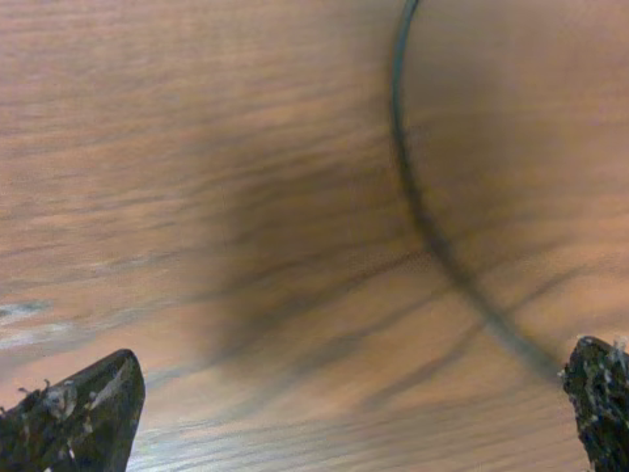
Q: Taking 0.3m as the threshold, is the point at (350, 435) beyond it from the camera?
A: No.
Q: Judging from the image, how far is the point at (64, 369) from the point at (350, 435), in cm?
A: 10.8
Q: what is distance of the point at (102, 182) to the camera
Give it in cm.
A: 17.4
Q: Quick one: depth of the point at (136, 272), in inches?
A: 6.6
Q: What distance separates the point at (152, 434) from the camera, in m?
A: 0.157
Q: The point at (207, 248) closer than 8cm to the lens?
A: No.
